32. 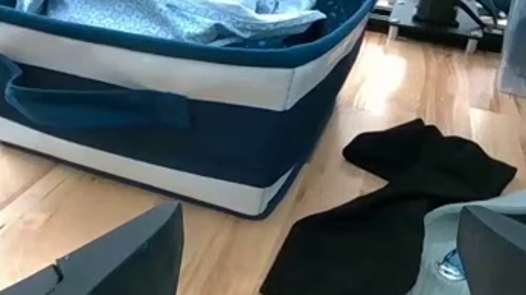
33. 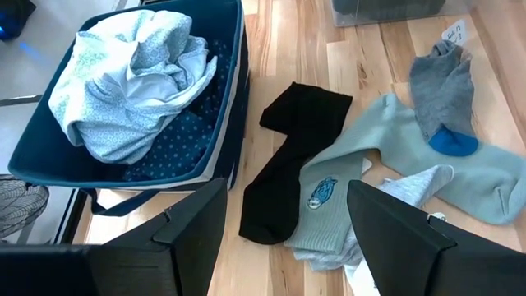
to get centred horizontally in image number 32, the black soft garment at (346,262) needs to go left.
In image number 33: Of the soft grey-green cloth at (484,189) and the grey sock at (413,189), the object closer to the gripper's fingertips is the grey sock.
